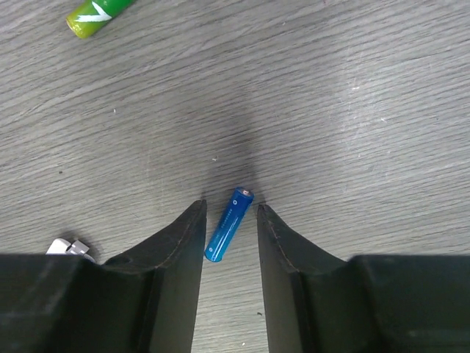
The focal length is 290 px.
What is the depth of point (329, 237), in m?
0.153
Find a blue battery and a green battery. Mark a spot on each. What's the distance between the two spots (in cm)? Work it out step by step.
Blue battery: at (228, 225), depth ≈ 14.7 cm
Green battery: at (99, 12), depth ≈ 11.4 cm
Gap across the image ≈ 10.4 cm
Depth gap = 14.7 − 11.4 = 3.3 cm
Distance = √(gap across the image² + depth gap²) = √(10.4² + 3.3²) = 10.9 cm
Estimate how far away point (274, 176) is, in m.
0.143
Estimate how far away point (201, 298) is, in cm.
17.4
